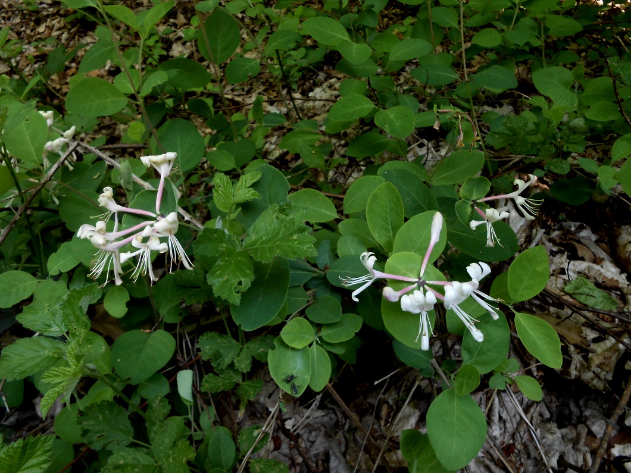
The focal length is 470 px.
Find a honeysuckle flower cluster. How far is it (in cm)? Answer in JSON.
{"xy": [429, 294], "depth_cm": 23.6}
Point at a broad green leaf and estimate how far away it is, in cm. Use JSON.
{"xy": [279, 235], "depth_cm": 25.7}
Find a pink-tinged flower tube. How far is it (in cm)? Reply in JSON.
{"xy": [371, 275], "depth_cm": 27.4}
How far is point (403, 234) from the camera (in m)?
0.272
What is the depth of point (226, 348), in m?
0.326
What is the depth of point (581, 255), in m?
0.400
